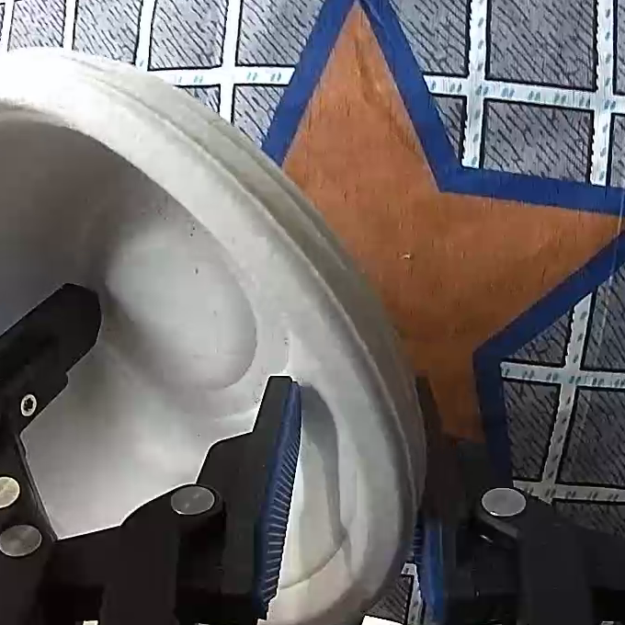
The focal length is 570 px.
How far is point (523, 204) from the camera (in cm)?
16.2
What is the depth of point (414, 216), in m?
0.171
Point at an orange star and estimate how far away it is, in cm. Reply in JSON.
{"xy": [432, 218], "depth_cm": 17.0}
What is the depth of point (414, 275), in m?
0.175
